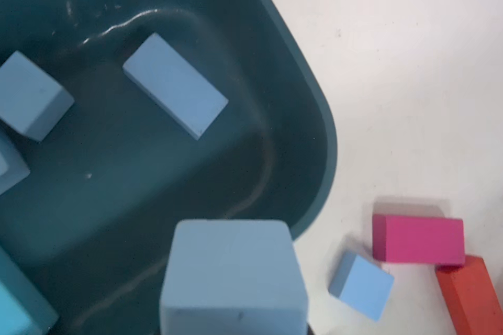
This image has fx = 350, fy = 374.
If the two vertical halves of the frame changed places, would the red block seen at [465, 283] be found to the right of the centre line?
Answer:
No.
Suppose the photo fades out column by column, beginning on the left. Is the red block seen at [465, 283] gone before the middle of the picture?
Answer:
No.
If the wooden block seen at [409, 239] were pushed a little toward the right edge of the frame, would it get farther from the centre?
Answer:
Yes.
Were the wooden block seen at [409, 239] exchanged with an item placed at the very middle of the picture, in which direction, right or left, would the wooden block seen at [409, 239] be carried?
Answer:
Left.
